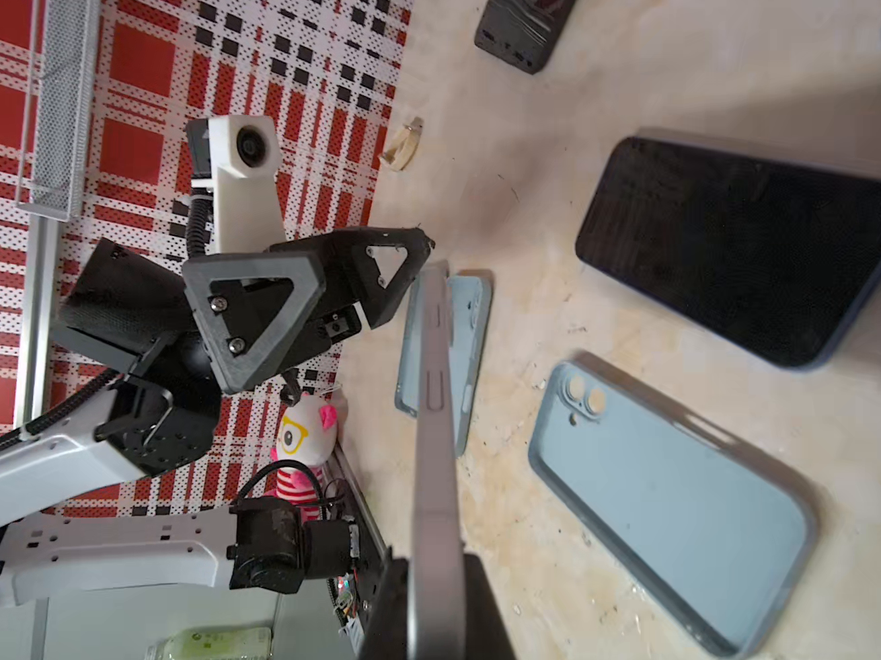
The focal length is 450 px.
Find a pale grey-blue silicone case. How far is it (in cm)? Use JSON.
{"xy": [705, 529], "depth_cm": 20.3}
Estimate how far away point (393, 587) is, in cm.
8.2
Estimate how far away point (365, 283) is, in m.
0.30
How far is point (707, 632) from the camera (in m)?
0.20
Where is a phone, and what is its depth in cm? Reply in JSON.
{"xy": [763, 246], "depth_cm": 19.1}
